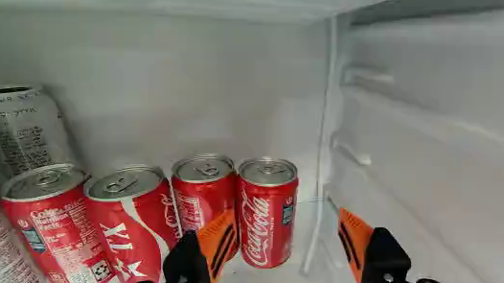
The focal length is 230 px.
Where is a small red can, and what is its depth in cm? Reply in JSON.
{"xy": [204, 177], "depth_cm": 19.5}
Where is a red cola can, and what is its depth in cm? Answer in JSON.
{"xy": [129, 200], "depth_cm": 16.2}
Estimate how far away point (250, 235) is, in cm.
21.7
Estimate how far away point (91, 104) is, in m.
0.24
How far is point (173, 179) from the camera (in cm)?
19.6
